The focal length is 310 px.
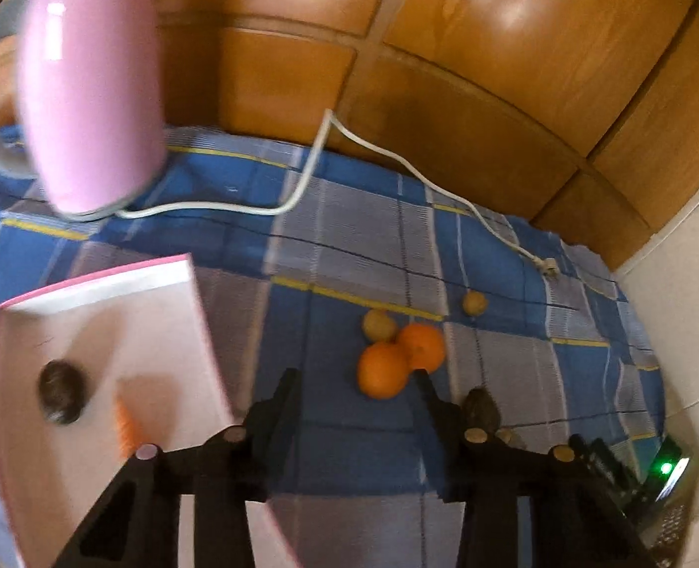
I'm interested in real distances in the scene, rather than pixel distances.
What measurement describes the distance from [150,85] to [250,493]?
0.970ft

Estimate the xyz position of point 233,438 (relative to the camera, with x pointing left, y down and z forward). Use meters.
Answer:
(0.032, 0.042, 0.071)

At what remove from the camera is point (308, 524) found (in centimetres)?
14.9

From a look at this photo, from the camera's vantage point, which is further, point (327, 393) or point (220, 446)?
point (327, 393)

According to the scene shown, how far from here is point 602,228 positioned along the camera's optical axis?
1.561 feet

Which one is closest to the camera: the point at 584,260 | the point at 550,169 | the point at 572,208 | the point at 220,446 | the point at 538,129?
the point at 220,446

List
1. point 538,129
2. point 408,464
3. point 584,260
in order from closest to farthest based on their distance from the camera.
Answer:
point 408,464
point 538,129
point 584,260

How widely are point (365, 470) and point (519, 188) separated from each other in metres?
0.463

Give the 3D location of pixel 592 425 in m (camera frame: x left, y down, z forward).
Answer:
(-0.322, 0.184, 0.275)

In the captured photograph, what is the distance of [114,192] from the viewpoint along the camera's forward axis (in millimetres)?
209

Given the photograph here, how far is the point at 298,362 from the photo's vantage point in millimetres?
214

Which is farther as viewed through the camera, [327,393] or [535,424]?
[535,424]

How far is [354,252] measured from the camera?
0.291m

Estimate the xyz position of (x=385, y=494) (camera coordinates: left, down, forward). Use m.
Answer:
(-0.025, 0.148, 0.176)

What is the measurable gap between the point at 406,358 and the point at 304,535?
0.473ft

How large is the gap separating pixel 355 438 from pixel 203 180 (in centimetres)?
27.9

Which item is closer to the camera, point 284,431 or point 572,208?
point 284,431

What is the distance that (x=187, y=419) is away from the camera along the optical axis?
159 millimetres

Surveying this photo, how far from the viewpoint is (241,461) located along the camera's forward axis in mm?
67

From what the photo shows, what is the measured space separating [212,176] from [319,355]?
216 millimetres

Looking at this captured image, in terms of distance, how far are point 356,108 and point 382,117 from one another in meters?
0.037

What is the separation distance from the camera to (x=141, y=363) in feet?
0.549

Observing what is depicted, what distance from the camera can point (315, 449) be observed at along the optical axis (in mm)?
182
